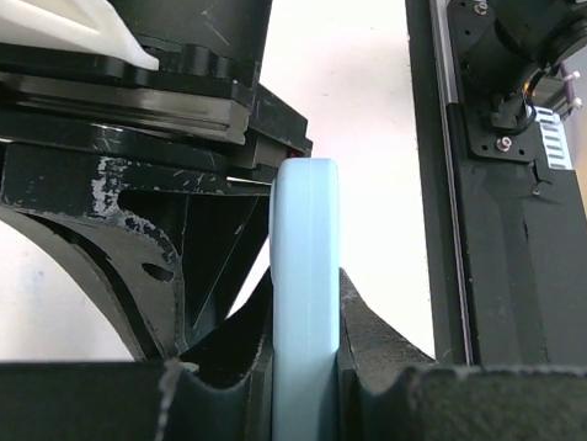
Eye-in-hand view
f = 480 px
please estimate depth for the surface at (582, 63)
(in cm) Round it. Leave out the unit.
54
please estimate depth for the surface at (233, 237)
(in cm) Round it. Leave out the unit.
16
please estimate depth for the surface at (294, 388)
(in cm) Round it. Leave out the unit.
8
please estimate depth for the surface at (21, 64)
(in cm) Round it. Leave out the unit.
8
